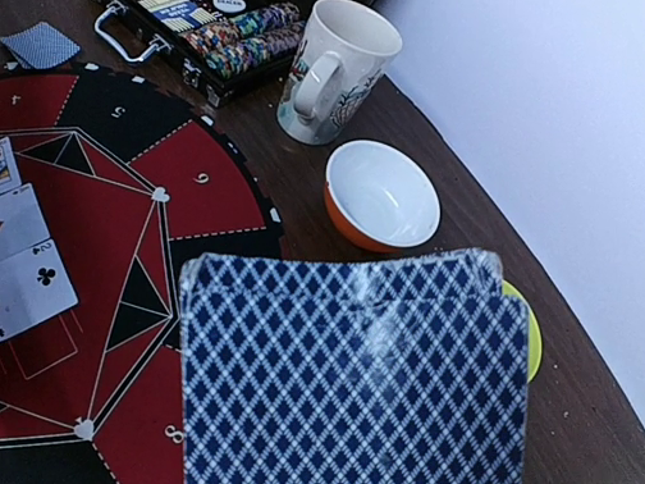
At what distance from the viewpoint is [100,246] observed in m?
0.318

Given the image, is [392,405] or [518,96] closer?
[392,405]

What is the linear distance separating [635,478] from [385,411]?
599 millimetres

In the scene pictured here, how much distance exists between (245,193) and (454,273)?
339 mm

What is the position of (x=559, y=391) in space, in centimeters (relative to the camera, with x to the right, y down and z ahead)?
(27.3, 17.1, 42.9)

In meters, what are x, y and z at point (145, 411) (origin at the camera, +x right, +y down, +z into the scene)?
(-0.126, 0.117, 0.272)

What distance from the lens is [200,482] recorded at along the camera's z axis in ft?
0.205

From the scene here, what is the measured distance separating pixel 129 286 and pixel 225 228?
0.098 meters

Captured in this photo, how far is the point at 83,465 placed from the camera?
0.236 metres

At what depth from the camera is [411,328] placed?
0.071 m

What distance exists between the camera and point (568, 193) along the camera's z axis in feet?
1.547

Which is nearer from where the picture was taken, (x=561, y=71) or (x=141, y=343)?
(x=141, y=343)

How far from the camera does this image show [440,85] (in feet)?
1.815

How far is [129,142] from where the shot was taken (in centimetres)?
37.6

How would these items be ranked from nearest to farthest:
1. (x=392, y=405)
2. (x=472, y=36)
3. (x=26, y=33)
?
(x=392, y=405) → (x=26, y=33) → (x=472, y=36)

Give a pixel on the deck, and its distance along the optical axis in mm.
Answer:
(355, 418), 67 mm

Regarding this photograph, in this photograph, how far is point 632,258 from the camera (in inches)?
16.89

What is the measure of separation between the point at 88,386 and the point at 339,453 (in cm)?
26.8
